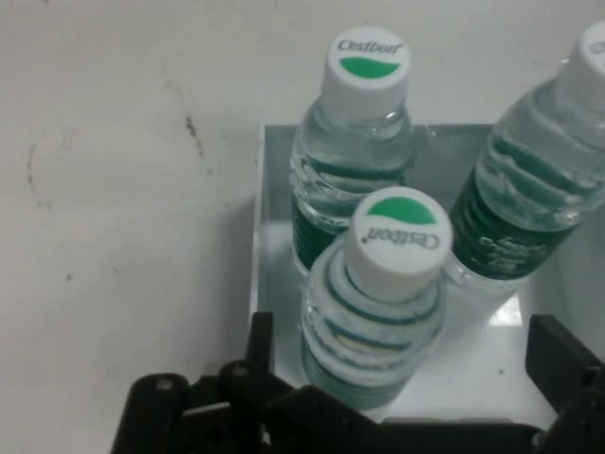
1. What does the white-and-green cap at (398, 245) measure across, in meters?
0.03 meters
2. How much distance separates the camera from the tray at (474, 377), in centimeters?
35 centimeters
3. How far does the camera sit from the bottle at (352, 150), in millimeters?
237 millimeters
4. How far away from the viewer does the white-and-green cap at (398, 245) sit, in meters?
0.18 meters
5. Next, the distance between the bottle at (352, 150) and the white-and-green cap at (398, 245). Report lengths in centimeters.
7 centimeters
